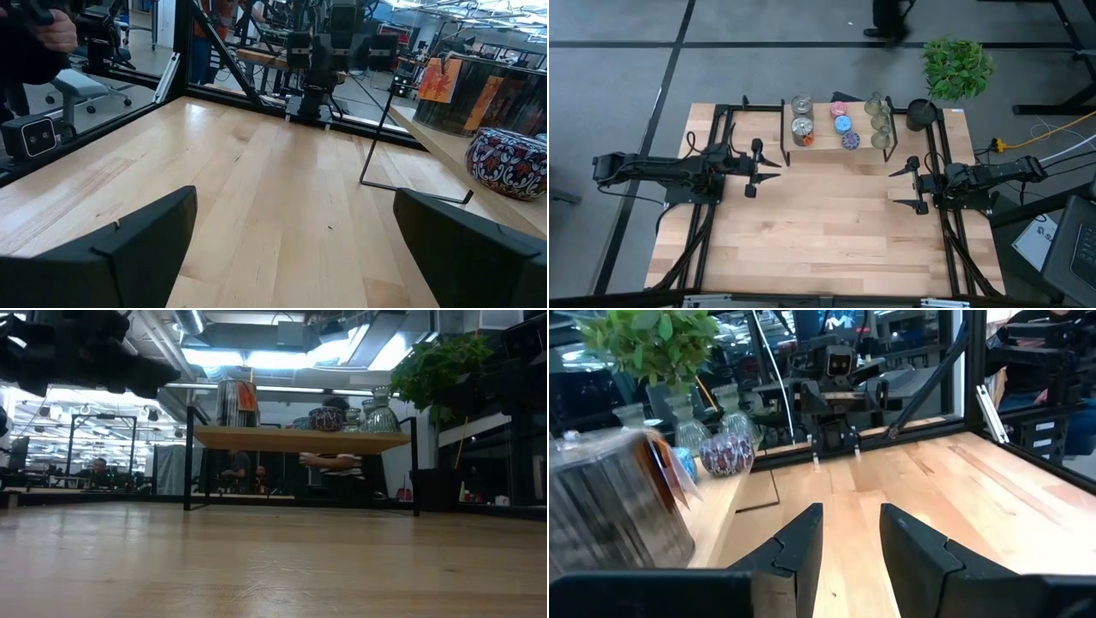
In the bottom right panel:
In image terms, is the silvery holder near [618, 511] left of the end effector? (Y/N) Y.
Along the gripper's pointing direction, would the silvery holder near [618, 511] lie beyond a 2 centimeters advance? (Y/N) Y.
